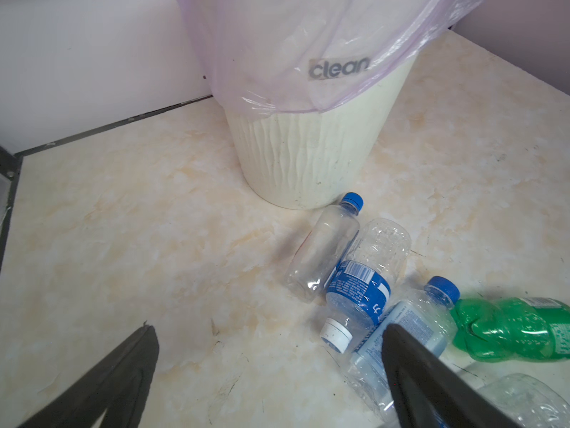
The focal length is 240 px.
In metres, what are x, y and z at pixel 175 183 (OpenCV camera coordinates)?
(-0.201, -0.053, 0.421)

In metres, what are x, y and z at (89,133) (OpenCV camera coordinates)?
(-0.441, -0.169, 0.499)

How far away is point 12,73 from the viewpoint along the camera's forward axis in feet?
1.254

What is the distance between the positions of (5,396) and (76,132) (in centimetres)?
46.1

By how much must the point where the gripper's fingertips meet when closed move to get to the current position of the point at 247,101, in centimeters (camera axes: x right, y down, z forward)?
(-2.8, -14.8, 12.8)

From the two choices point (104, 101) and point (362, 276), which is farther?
point (104, 101)

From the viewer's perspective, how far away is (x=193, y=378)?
0.284m

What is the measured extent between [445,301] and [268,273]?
0.216 metres

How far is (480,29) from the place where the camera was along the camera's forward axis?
688 millimetres

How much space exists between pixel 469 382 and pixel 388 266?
0.479 feet

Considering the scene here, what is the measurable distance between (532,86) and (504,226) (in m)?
0.388

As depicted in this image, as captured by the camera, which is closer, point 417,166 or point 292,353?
point 292,353

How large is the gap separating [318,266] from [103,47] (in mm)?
538

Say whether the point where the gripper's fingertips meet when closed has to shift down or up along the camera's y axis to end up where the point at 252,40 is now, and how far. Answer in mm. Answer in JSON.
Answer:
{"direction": "up", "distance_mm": 166}

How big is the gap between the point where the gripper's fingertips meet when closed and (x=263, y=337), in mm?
234

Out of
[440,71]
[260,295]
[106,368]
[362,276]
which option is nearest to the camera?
[106,368]

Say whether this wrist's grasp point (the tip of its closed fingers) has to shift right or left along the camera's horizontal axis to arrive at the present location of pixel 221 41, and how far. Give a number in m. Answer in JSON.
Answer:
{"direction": "left", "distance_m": 0.044}

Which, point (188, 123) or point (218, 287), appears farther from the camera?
point (188, 123)

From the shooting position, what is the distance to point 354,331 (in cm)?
27.9

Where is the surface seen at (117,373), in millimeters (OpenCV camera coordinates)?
(-52, 46, 72)

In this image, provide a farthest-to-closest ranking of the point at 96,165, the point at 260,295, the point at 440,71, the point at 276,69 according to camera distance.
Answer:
the point at 440,71
the point at 96,165
the point at 260,295
the point at 276,69

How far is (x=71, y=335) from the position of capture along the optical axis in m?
0.300

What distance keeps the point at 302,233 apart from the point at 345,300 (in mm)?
125

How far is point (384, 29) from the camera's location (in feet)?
0.559

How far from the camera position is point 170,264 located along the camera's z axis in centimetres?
34.9

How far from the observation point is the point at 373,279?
282 millimetres

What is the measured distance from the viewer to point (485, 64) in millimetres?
601
